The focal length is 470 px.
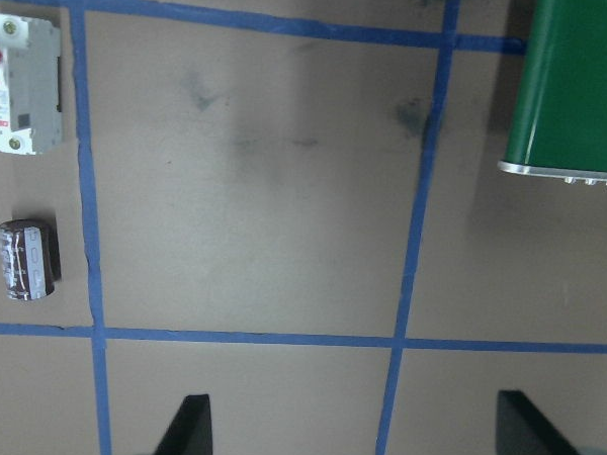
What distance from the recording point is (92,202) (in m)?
0.339

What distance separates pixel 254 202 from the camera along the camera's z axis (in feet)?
1.137

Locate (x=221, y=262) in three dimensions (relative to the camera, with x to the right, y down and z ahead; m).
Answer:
(-0.063, 0.027, 0.360)

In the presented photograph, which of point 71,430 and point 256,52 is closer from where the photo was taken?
point 256,52

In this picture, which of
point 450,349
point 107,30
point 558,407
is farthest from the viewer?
point 558,407

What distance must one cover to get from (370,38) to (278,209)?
0.443ft

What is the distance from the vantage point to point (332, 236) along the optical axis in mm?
358

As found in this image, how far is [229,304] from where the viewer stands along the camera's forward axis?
0.371m

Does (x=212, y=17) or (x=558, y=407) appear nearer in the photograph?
(x=212, y=17)

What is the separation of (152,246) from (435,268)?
0.220 meters

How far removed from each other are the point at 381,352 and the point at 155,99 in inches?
10.43

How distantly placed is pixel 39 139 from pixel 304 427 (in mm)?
308

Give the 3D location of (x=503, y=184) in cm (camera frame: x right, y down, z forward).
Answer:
(15.2, -3.3, 35.3)

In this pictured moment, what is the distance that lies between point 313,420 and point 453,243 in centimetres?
19.8

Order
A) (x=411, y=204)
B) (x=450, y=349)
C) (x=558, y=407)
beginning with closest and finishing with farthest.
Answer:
(x=411, y=204)
(x=450, y=349)
(x=558, y=407)

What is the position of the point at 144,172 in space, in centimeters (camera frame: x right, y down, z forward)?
(-11.3, -3.9, 33.5)

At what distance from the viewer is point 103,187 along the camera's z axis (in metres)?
0.336

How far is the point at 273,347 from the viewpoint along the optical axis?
0.386m

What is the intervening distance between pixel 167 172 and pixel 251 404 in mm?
210

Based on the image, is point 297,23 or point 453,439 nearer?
point 297,23

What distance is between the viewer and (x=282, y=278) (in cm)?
36.7

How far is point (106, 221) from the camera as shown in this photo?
0.344 meters

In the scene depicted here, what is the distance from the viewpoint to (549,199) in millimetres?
359
